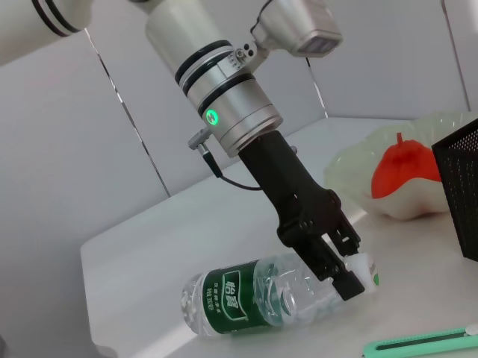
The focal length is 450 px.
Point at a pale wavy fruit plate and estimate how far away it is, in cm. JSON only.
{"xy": [349, 173], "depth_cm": 58.4}
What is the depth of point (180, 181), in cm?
96.9
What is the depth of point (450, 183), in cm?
37.2
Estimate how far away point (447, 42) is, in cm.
66.0
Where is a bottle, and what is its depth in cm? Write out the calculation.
Pixel: (276, 291)
Edges: (253, 262), (267, 325)
Apparent span = √((267 − 253)² + (325 − 262)²) = 65 px
Physical span ≈ 5.4 cm
Distance from the camera = focal length × physical span / apparent span = 450 × 5.4 / 65 = 37.4 cm
